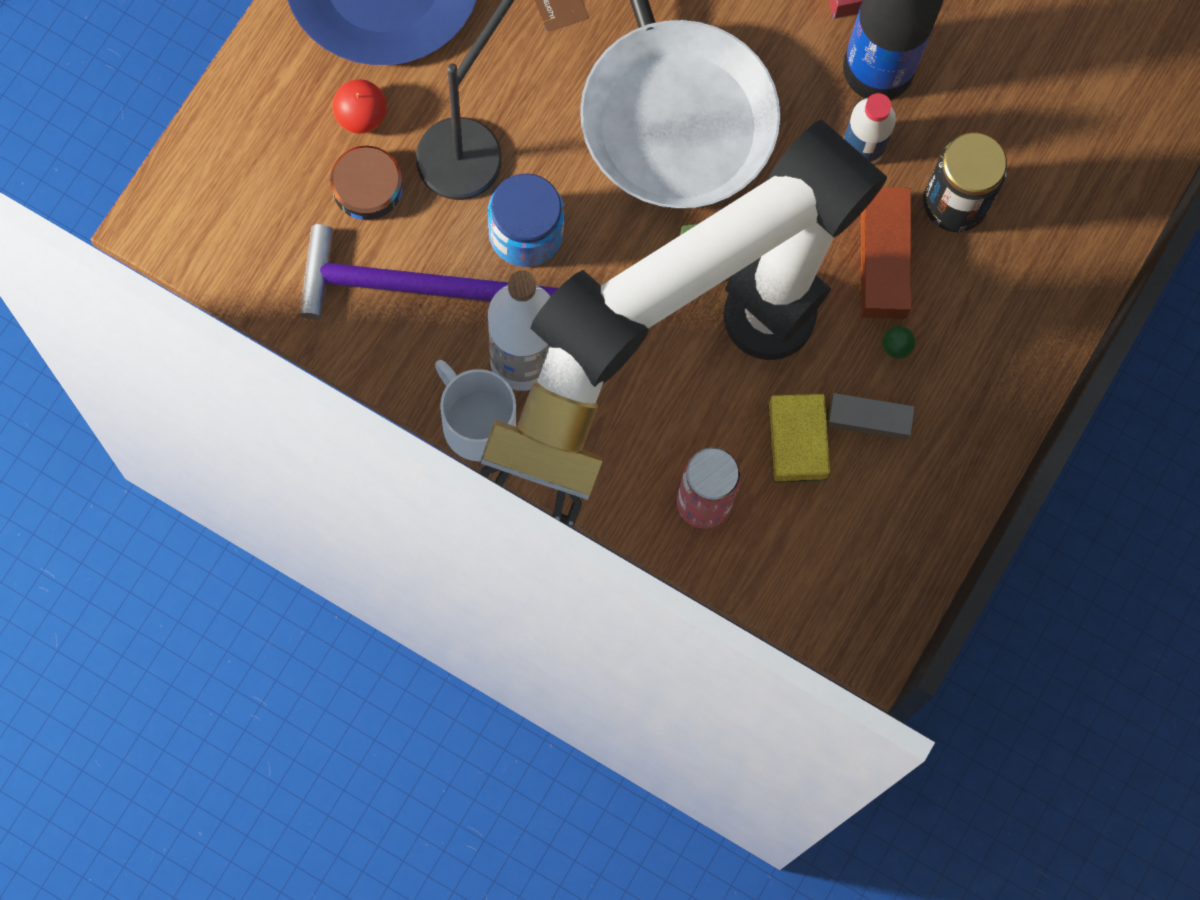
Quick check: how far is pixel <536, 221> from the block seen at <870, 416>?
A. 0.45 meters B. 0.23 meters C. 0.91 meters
A
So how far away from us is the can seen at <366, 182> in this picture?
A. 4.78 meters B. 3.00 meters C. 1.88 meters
B
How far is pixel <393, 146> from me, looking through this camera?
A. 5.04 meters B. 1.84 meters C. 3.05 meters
C
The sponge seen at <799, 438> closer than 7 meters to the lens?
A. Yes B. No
A
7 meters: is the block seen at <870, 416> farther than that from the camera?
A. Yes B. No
B
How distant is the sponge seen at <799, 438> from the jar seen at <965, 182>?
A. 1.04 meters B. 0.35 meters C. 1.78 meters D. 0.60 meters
B
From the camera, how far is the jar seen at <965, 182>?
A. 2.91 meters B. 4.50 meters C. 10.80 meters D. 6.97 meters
A
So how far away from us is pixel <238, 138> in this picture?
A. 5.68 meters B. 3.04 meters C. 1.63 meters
B
